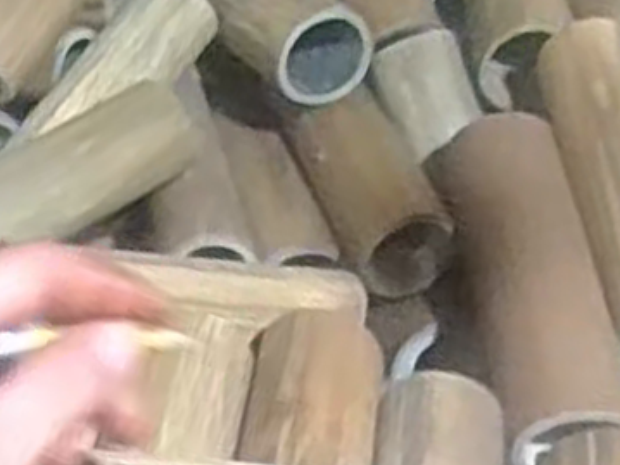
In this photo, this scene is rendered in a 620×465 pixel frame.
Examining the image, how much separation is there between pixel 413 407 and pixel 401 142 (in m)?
0.199

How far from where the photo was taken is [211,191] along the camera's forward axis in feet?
2.322

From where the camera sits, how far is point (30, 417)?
32.8 centimetres

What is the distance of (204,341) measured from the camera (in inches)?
21.53

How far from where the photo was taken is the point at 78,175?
604 millimetres

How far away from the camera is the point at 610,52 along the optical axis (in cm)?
65.2

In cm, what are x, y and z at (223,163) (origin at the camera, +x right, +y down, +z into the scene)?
(-4.9, -3.9, 71.9)

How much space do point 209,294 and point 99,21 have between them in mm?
226

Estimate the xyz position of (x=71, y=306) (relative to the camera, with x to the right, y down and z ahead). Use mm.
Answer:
(-67, 21, 351)

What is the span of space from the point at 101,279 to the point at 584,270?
0.999ft

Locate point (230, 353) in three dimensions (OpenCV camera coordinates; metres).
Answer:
(-0.034, 0.052, 0.549)

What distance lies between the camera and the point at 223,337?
55.5 centimetres

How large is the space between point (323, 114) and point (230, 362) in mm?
203

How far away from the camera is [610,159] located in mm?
612

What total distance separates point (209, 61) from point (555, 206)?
0.242 metres

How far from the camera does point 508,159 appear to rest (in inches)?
25.19

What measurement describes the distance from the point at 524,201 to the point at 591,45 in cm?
9.0

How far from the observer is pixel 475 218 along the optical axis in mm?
638
